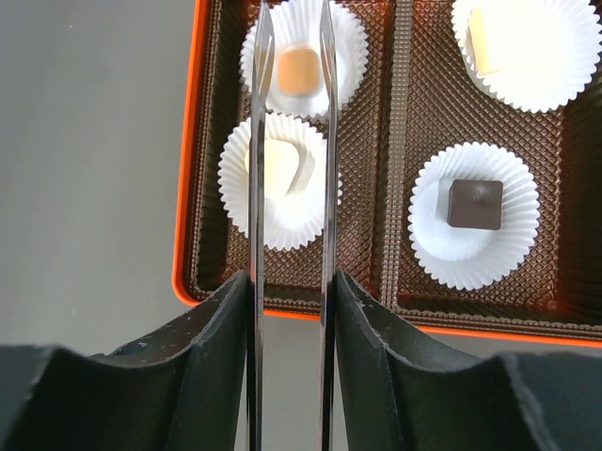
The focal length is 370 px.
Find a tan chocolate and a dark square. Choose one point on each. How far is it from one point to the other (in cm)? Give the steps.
Tan chocolate: at (299, 70), depth ≈ 21.6 cm
Dark square: at (473, 204), depth ≈ 19.8 cm
Difference across the image ≈ 12.3 cm
Depth difference = 21.6 - 19.8 = 1.8 cm
Distance = sqrt(difference across the image^2 + depth difference^2) = sqrt(12.3^2 + 1.8^2) = 12.4 cm
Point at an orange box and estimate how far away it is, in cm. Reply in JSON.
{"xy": [184, 207], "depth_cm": 18.7}
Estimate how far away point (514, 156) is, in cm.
19.2
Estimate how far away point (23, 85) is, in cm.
26.2
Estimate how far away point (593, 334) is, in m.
0.16
